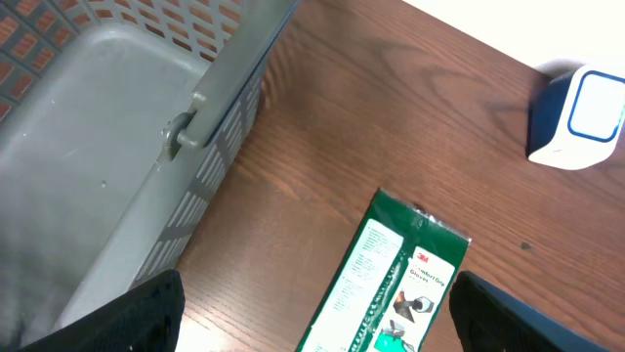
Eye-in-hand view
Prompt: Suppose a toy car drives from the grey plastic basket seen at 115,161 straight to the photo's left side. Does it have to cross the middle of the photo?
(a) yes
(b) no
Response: (b) no

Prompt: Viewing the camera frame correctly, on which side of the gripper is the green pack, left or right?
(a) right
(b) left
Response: (a) right

